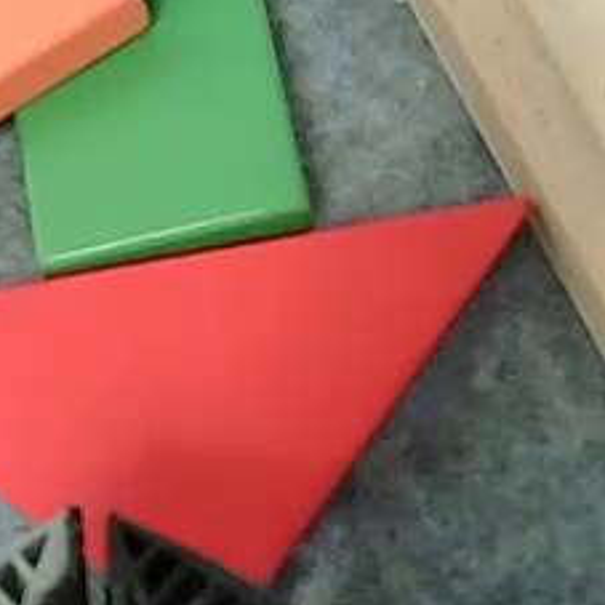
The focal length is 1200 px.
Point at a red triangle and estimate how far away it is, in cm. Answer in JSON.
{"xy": [190, 395], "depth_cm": 14.9}
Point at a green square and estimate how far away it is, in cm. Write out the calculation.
Pixel: (155, 155)
Edge pixels: (21, 150), (282, 97)
Span in pixels = sqrt((282 - 21)^2 + (150 - 97)^2) = 266 px
Real span ≈ 3.6 cm
Distance = focal length * real span / span in pixels = 1200 * 3.6 / 266 = 16.2 cm
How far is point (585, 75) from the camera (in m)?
0.163
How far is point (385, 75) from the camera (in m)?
0.168
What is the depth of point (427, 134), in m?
0.166
